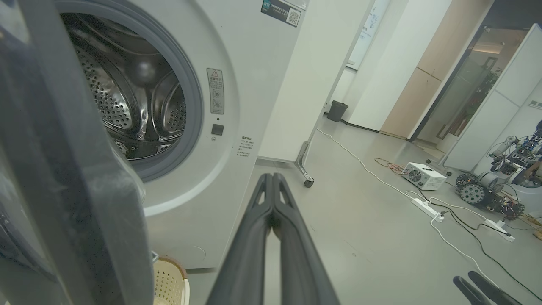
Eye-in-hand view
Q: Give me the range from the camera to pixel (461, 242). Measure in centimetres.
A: Pixel (461, 242) lies at roughly 123 cm from the camera.
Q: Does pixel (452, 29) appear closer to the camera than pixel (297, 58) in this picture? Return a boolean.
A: False
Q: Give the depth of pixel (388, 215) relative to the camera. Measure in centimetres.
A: The depth of pixel (388, 215) is 125 cm.
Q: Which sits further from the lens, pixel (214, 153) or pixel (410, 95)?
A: Of the two, pixel (410, 95) and pixel (214, 153), the farther is pixel (410, 95).
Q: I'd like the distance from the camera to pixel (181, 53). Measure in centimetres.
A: In this image, the depth of pixel (181, 53) is roughly 33 cm.
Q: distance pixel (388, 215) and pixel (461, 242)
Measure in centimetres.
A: In the real scene, pixel (388, 215) and pixel (461, 242) are separated by 50 cm, point to point.
